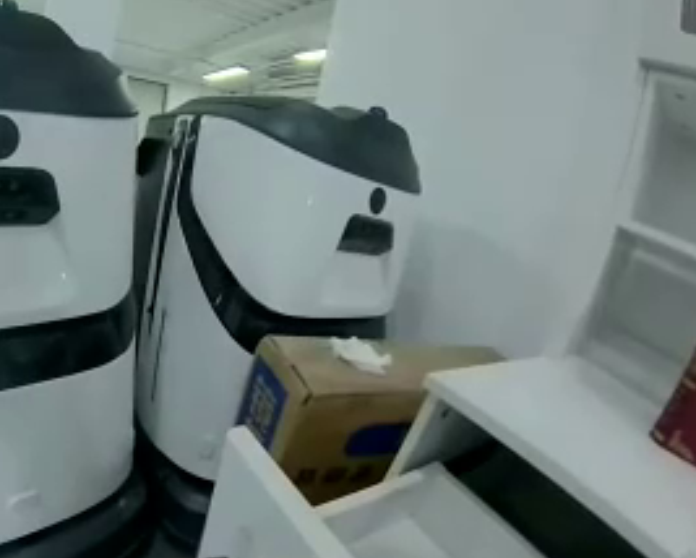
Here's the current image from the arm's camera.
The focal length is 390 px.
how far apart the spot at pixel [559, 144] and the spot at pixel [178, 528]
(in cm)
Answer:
Approx. 129.6 cm.
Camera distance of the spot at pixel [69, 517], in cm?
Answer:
Approx. 53.7 cm.
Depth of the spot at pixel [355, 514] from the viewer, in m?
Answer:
Approx. 0.366 m.
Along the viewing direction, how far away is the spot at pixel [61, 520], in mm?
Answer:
Approx. 519 mm.
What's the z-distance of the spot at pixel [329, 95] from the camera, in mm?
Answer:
Approx. 1520 mm.
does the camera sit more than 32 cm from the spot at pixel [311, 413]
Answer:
Yes.
